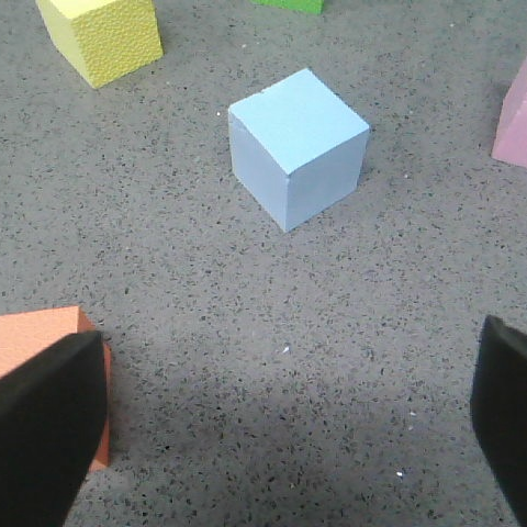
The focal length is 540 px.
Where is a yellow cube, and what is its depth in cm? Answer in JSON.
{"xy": [107, 37], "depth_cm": 37.3}
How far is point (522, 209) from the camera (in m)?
0.354
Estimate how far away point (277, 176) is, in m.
0.302
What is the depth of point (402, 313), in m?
0.312
